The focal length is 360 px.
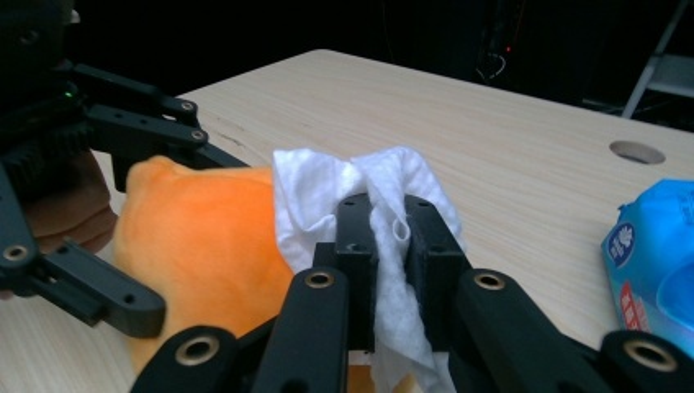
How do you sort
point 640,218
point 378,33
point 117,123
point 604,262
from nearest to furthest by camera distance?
point 117,123 → point 640,218 → point 604,262 → point 378,33

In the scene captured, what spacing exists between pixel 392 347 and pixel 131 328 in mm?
88

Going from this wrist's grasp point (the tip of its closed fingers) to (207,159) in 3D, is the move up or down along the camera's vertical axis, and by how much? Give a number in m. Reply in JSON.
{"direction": "up", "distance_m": 0.026}

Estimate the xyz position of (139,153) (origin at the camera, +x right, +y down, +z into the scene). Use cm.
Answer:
(-9.6, -2.1, 16.6)

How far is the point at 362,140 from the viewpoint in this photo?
41.3 centimetres

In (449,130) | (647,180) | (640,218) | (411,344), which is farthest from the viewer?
(449,130)

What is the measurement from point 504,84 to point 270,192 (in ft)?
6.474

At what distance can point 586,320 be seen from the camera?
0.222m

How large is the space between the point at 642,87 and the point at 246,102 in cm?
181.1

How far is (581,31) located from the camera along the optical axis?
141.6 centimetres

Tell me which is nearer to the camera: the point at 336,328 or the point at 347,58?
the point at 336,328

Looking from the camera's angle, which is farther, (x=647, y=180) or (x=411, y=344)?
(x=647, y=180)

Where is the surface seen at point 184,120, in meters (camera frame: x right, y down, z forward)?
(-0.083, -0.040, 0.181)

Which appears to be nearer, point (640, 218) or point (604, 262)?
point (640, 218)

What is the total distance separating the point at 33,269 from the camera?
0.111 m

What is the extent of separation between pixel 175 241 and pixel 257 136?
33.8 cm

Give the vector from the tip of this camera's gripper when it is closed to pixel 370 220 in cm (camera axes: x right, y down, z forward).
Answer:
(-0.3, -0.2, -2.1)

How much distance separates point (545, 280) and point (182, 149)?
0.245 meters

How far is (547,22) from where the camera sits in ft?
5.059

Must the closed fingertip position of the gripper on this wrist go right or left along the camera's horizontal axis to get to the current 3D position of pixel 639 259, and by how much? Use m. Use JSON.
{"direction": "right", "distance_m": 0.161}

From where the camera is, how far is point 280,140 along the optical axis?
1.373 ft

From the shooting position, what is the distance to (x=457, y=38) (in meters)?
1.586

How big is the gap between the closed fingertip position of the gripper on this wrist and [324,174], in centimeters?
2.2

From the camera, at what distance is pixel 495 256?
26.7 centimetres

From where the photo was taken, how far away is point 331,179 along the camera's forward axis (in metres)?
0.113

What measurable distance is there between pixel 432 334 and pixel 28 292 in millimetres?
127

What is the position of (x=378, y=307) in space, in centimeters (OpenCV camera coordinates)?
(0.8, 2.5, 8.2)
